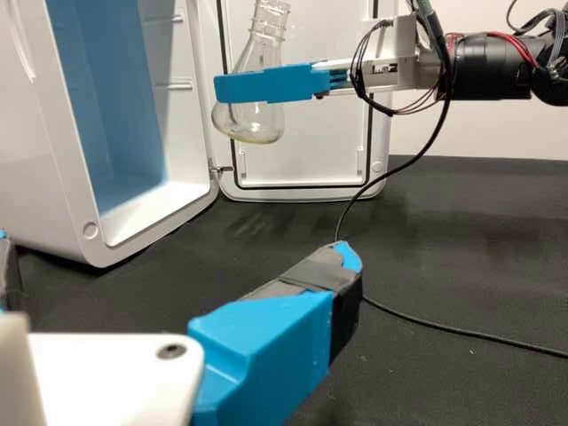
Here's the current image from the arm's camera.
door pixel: (311, 151)
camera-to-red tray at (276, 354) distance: No red tray in this image.
